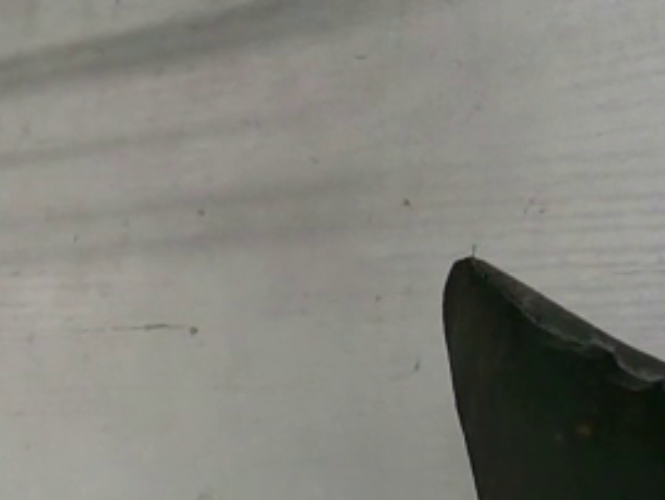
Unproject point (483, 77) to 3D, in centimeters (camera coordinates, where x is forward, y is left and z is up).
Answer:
(26.8, -4.0, 4.7)

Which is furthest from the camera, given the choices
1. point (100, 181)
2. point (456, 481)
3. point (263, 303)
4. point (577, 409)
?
point (100, 181)

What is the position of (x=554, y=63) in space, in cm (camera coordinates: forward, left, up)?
(26.2, -5.8, 5.0)

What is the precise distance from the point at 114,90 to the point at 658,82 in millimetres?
163

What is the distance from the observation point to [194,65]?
300 mm

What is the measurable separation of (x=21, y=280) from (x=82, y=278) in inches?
0.96

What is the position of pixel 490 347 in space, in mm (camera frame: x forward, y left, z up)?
(133, -21, -13)

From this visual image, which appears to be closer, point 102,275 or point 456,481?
point 456,481

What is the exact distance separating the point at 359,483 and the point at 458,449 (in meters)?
0.03

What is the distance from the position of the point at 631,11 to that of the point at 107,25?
162mm

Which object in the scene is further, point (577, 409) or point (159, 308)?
point (159, 308)

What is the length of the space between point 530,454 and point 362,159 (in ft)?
0.54

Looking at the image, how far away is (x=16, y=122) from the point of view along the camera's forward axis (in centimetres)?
32.0

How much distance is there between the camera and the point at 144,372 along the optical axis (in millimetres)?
291

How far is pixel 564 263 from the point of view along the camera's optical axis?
10.03 inches

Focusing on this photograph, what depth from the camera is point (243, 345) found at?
0.922 feet

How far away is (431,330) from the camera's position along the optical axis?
264 millimetres

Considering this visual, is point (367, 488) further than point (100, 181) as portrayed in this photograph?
No

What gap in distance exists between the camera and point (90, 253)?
0.30 m

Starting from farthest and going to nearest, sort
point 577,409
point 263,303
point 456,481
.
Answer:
point 263,303 > point 456,481 > point 577,409

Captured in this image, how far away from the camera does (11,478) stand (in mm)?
302

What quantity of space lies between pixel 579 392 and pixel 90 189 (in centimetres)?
23.0

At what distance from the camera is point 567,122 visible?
0.26m
